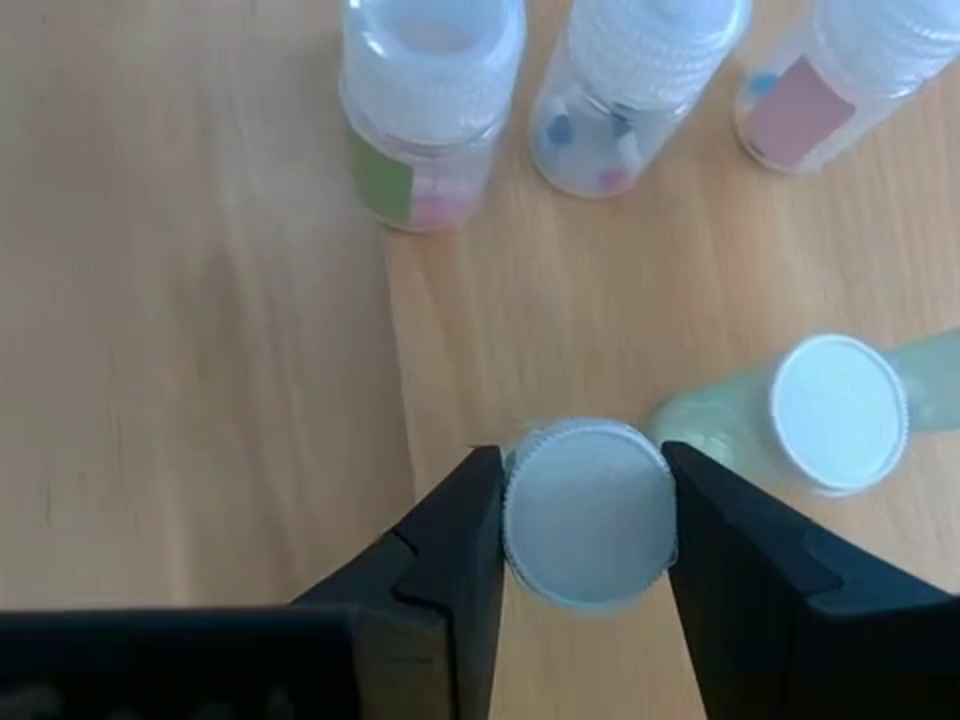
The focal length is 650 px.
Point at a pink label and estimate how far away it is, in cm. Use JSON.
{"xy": [801, 117], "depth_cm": 16.6}
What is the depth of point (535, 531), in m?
0.089
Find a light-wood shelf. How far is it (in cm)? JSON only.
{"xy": [173, 301], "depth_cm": 19.3}
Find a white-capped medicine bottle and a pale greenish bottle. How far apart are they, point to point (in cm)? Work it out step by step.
White-capped medicine bottle: at (591, 509), depth ~ 9.0 cm
Pale greenish bottle: at (839, 413), depth ~ 10.9 cm
Gap across the image ~ 4.5 cm
Depth gap = 10.9 - 9.0 = 1.9 cm
Total distance = sqrt(gap across the image**2 + depth gap**2) = sqrt(4.5**2 + 1.9**2) = 4.9 cm
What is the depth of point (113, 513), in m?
0.178
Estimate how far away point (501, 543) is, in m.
0.090
